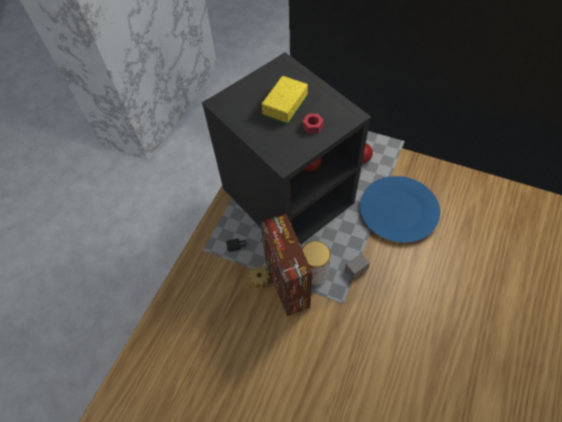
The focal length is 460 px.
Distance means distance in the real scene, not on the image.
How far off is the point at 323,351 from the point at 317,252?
0.23m

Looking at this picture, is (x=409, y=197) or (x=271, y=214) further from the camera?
(x=409, y=197)

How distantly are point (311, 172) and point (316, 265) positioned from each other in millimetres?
234

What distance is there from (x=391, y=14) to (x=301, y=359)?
3.167 feet

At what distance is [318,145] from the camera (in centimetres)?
98.6

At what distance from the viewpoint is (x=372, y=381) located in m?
1.06

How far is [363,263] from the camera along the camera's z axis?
3.861 feet

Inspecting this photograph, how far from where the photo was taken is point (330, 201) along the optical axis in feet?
4.28

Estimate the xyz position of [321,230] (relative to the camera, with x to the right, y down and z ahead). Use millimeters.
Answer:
(111, 55, 1273)

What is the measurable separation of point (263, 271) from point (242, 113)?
40.7cm

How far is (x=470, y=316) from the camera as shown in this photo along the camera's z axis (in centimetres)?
113.4

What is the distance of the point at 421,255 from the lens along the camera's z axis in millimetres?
1225

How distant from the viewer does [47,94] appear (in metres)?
2.55

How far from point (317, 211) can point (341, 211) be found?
0.07 metres

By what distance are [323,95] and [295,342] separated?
0.59 m

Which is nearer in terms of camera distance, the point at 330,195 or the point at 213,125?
the point at 213,125

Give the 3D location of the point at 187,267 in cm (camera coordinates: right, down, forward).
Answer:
(-24.9, 15.2, 122.9)

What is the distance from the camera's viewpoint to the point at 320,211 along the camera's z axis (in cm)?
128.5

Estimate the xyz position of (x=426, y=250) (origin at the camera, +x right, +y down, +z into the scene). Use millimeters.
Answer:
(387, 106, 1232)

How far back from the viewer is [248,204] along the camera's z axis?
124.2 centimetres

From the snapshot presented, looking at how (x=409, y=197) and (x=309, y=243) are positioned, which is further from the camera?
(x=409, y=197)
